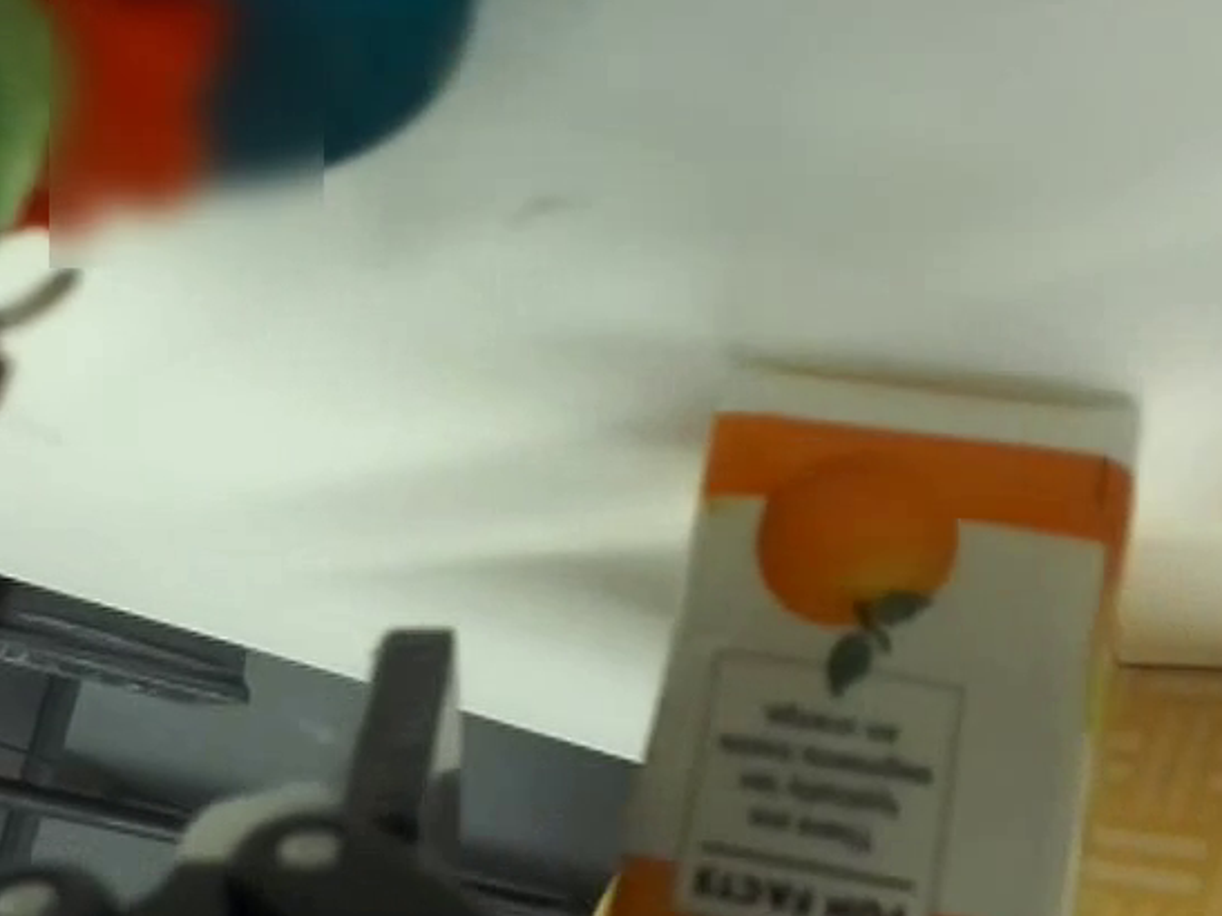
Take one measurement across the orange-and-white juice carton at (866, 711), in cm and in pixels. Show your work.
Real span ≈ 3.8 cm
Edges: (661, 683), (1088, 743)
Apparent span = sqrt((1088 - 661)^2 + (743 - 683)^2) = 431 px
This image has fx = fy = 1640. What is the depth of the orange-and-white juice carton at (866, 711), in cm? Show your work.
Distance = focal length * real span / apparent span = 1640 * 3.8 / 431 = 14.5 cm
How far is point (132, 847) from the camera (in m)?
2.517
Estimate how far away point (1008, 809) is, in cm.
13.8
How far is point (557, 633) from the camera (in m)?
0.363
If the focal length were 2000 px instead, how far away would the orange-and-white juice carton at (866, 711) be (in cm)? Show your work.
Distance = focal length * real span / apparent span = 2000 * 3.8 / 431 = 17.6 cm
